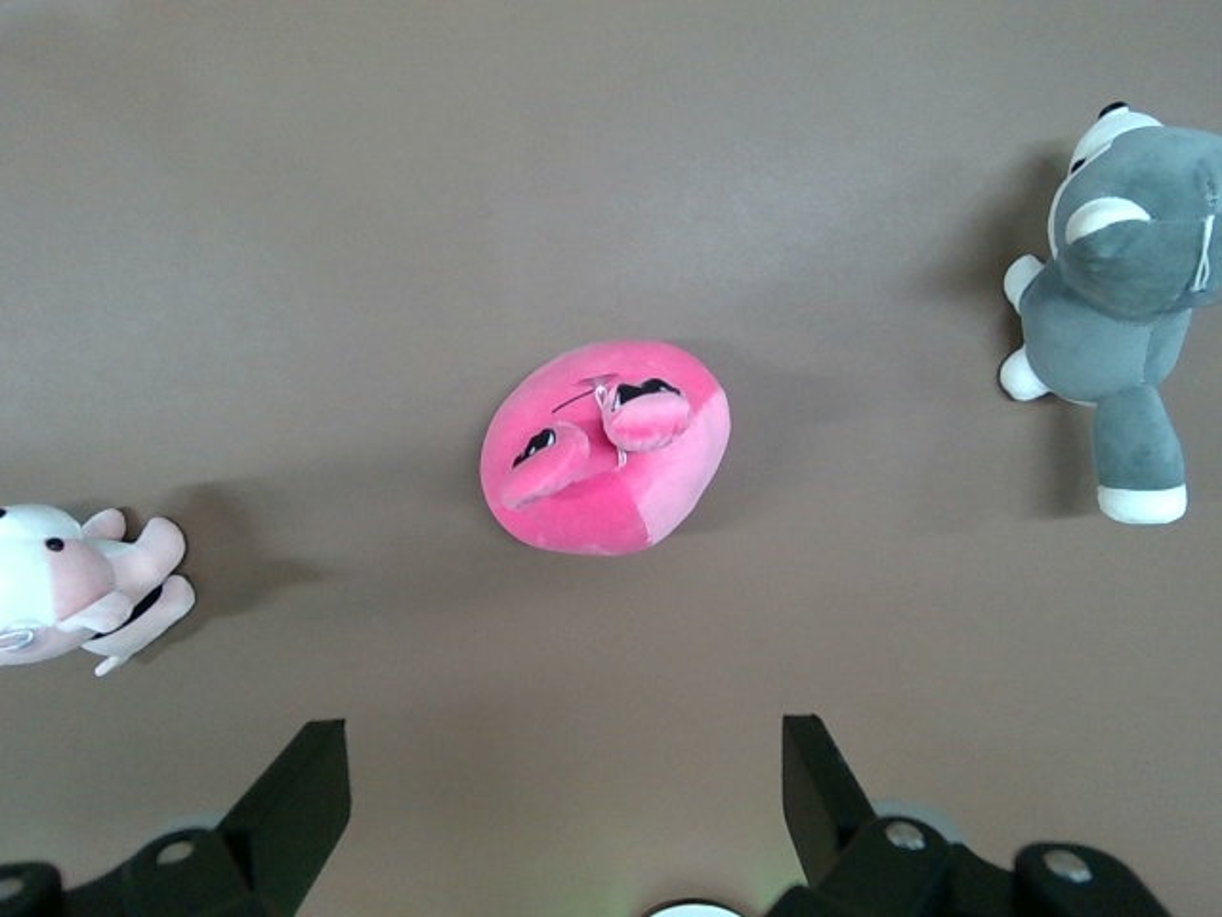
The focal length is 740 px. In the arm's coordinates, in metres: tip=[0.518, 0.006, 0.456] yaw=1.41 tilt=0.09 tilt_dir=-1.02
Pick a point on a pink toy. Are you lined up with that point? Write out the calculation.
Pink toy: at (606, 461)
Spot straight below the gripper: (627, 470)
Gap right in the picture ≈ -0.012 m
Gap up in the picture ≈ 0.008 m
Picture right, in the arm's axes = (cos(yaw), sin(yaw)) = (cos(1.41), sin(1.41)) = (0.160, 0.987)
Picture up, in the arm's axes = (-sin(yaw), cos(yaw)) = (-0.987, 0.160)
Move = gap right × picture right + gap up × picture up = -0.012 × (0.160, 0.987) + 0.008 × (-0.987, 0.160) = (-0.010, -0.011) m
Goal = tip + move = (0.518, 0.006) + (-0.010, -0.011) = (0.508, -0.005) m
Distance to move = √((-0.010)² + (-0.011)²) = 0.015 m
Lined up (within 0.02 m)? 0.015 < 0.02, so yes
